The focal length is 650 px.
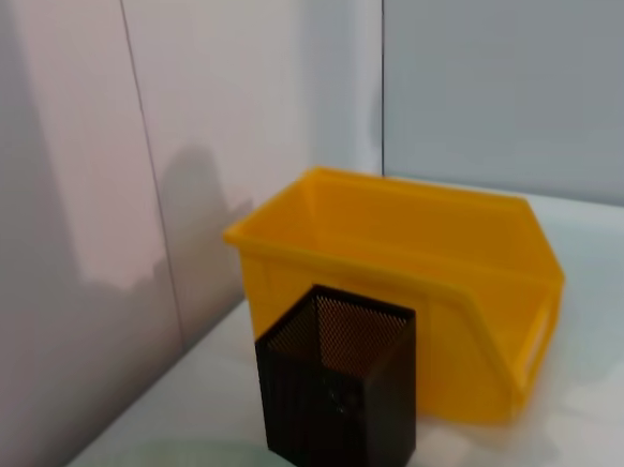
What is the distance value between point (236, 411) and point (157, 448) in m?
0.11

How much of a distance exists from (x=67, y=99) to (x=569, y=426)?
40.0 centimetres

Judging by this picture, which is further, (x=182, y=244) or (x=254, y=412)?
(x=182, y=244)

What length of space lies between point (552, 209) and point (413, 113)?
0.20 metres

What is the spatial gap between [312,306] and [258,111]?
9.67 inches

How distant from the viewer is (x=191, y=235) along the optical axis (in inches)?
21.87

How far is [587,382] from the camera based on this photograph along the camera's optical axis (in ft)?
1.61

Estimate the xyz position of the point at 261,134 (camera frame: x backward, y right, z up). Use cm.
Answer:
(-61.5, -4.8, 9.4)

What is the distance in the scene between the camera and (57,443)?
47.4 centimetres

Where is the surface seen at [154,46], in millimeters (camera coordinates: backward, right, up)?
(-476, -114, 137)

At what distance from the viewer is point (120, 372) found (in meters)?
0.52

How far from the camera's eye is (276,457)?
1.210 ft

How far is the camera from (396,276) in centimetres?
41.0

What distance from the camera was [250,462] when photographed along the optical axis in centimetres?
37.7

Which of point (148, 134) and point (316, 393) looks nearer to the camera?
point (316, 393)

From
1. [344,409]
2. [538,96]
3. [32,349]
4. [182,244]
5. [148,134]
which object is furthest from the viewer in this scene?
[538,96]

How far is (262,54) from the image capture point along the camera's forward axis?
0.59 m

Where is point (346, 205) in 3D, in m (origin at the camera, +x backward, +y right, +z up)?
(-0.555, 0.030, 0.024)

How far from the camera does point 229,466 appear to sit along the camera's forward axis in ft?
1.24

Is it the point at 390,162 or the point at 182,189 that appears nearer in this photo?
the point at 182,189

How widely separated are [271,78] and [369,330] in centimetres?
29.4

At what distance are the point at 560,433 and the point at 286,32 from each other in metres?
0.41

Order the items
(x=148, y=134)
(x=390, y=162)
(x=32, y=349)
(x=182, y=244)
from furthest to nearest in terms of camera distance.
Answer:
(x=390, y=162)
(x=182, y=244)
(x=148, y=134)
(x=32, y=349)
